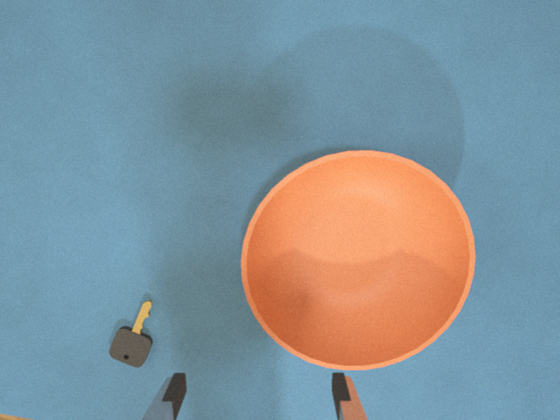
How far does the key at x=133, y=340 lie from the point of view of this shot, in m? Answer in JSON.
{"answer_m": 0.230}

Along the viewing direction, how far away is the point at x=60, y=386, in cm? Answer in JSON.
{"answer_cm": 24.3}

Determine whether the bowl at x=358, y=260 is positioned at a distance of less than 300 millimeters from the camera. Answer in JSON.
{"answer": true}

